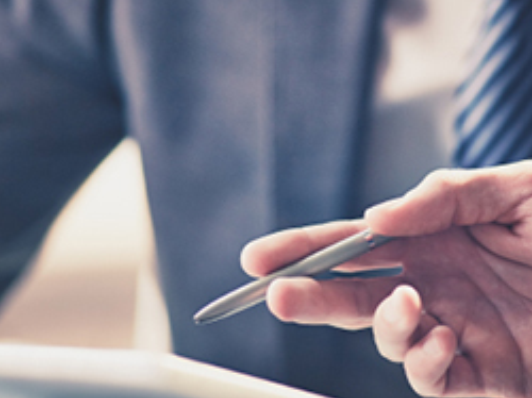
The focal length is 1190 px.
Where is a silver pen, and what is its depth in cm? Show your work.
Location: (290, 271)
Endpoints: (194, 320), (388, 237)
Size in pixels = sqrt((388 - 194)^2 + (320 - 237)^2) = 211 px
True size ≈ 7.9 cm
Distance from the camera = focal length * true size / size in pixels = 1190 * 7.9 / 211 = 44.6 cm
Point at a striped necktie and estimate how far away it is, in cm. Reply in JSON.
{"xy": [518, 73], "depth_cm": 62.7}
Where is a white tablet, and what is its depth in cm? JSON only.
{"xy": [158, 396], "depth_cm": 36.1}
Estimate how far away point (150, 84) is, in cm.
71.2
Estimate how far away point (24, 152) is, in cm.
74.4
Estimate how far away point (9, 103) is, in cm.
74.1
